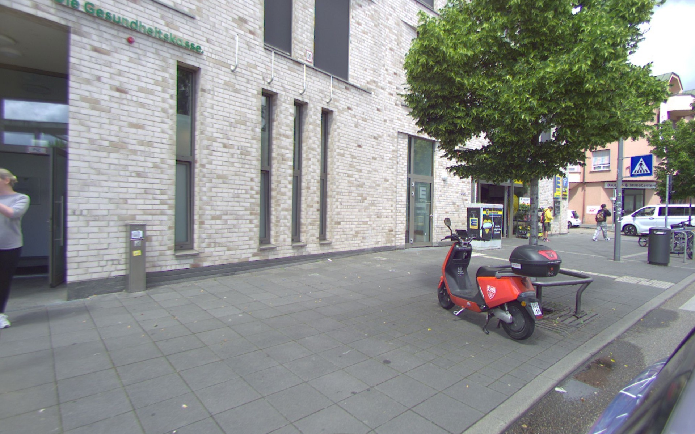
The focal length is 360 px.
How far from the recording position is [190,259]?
6.47 m

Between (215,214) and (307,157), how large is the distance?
2661mm

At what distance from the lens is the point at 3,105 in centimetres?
868

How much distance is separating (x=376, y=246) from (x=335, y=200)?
7.18 feet

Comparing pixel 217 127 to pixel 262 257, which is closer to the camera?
pixel 217 127

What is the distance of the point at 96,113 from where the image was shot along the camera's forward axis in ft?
17.5

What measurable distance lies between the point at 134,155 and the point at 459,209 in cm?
1110

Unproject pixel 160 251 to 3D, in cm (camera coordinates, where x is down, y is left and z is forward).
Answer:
(63, 308, 607)

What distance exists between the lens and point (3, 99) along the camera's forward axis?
866 centimetres

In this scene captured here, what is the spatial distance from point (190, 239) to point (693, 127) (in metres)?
19.9

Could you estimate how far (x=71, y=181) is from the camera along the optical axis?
5.16 m

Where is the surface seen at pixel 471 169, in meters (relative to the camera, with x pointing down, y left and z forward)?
(-0.64, -1.98, 5.51)

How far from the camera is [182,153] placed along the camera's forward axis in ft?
21.3

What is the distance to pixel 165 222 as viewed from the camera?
6134mm

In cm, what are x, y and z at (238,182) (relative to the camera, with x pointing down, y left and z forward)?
(-58, 208, 715)

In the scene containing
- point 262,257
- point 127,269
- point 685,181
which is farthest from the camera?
point 685,181

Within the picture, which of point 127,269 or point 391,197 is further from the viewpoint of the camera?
point 391,197

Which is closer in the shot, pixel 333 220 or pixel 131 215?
pixel 131 215

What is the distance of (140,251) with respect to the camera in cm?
569

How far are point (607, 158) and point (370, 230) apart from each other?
97.8 feet

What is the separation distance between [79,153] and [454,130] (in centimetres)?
545

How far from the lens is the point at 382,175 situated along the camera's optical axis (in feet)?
35.3

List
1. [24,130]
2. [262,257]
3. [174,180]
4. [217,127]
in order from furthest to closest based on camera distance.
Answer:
[24,130]
[262,257]
[217,127]
[174,180]
